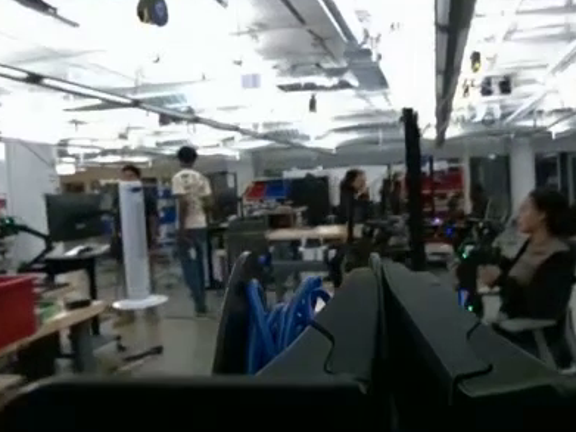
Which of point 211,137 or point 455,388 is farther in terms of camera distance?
point 211,137

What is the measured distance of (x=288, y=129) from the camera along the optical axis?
5.653m

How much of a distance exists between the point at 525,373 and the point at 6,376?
9.038 feet

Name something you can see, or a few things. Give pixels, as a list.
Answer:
- side flange [234, 320]
- spool [264, 320]

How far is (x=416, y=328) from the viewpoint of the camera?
7.4 cm

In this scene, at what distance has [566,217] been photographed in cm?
229.4

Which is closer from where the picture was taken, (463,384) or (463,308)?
(463,384)

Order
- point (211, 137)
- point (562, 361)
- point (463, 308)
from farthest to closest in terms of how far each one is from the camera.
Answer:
1. point (211, 137)
2. point (562, 361)
3. point (463, 308)

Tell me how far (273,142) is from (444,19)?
3.289 metres

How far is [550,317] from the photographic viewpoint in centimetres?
215.2

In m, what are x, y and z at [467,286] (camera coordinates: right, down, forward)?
(1.028, 0.405, 2.649)

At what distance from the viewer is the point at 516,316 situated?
2254mm

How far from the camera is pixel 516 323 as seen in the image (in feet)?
7.192

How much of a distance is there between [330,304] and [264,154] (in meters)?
5.762

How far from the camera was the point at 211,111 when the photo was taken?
567.8 cm

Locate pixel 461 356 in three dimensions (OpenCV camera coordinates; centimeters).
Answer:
(2.4, 1.9, 6.3)

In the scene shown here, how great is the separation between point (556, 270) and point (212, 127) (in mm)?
4407

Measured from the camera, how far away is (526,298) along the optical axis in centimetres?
219.8
